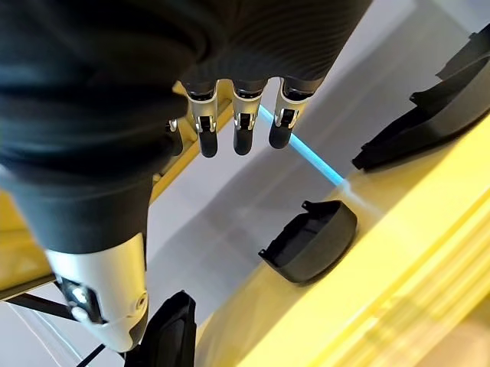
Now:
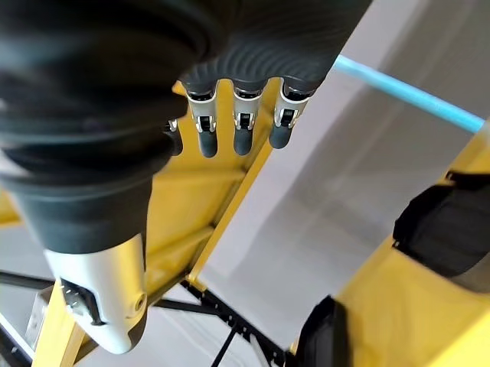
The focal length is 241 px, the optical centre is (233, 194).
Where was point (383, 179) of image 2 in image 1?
[280, 215]
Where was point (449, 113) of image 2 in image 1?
[331, 175]
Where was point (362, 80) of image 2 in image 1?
hidden
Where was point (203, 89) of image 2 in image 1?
on the gripper
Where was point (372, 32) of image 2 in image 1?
hidden
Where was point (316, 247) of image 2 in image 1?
[217, 267]
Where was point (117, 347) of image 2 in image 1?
on the gripper
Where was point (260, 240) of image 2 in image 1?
[167, 253]
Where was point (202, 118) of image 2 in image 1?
on the gripper
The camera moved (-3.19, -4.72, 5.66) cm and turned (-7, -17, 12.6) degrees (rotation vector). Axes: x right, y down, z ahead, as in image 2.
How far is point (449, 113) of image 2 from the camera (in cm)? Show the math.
Same point in image 1: (331, 175)
Lens distortion: small
Corrected for the turn = (331, 175) rotated by (7, 17, -12.6) degrees = (420, 104)
Shift in x = 420 - 449 = -29 px
Pixels from centre = 420 - 233 = 187 px
Depth = (focal length * move right - pixels from centre * move ahead) / shift = (241 * (-3.19) - 187 * 5.66) / (-29) = (-768.79 - 1058.42) / (-29) = -1827.21 / (-29) = 63.0 cm
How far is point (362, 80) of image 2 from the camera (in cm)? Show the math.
Same point in image 1: hidden, so can't triangulate
Depth by eye ≈ 71.1 cm
